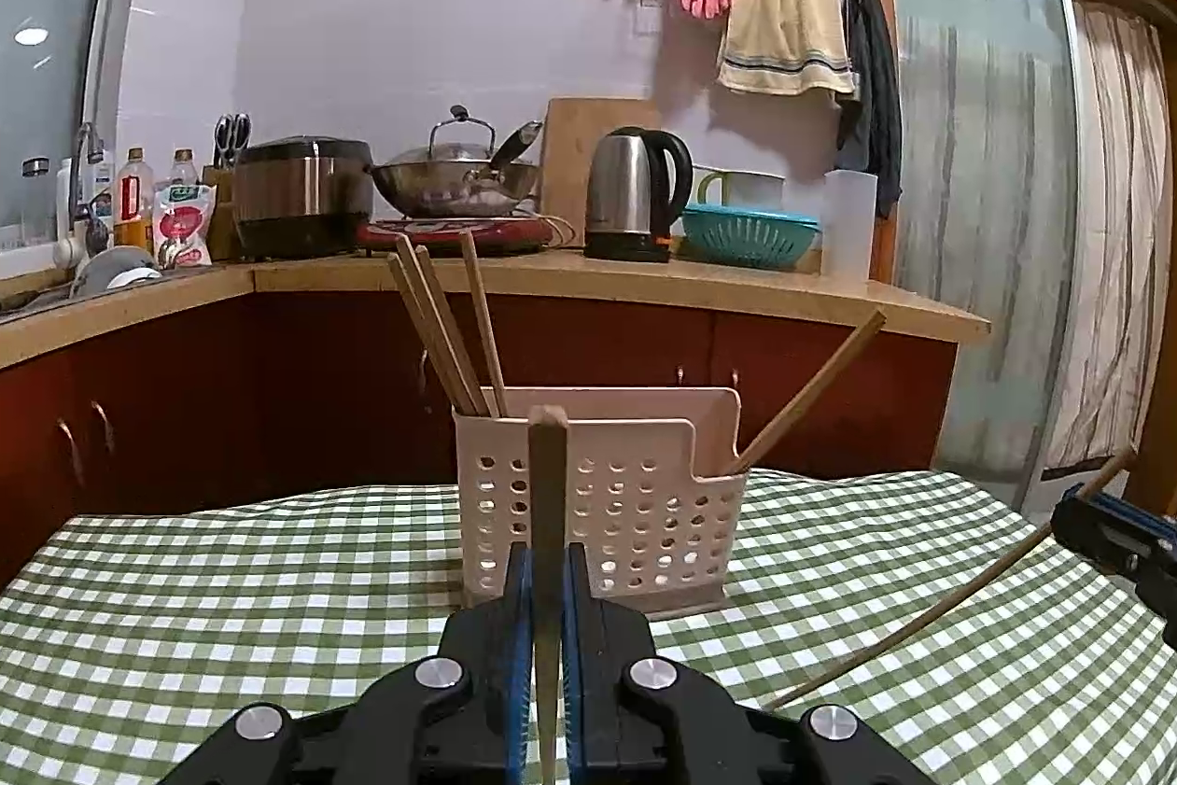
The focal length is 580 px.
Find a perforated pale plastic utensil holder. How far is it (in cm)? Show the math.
Location: (653, 501)
Opposite edges: (460, 500), (741, 500)
Size in pixels = 741 - 460 = 281 px
Physical size ≈ 17.7 cm
Distance = focal length * physical size / size in pixels = 580 * 17.7 / 281 = 36.5 cm
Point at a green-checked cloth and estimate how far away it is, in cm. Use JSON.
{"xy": [312, 607], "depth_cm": 36.4}
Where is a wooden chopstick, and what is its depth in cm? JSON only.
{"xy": [866, 332], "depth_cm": 28.7}
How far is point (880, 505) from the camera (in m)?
0.53
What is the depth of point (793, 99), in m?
1.06
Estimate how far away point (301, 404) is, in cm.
90.3
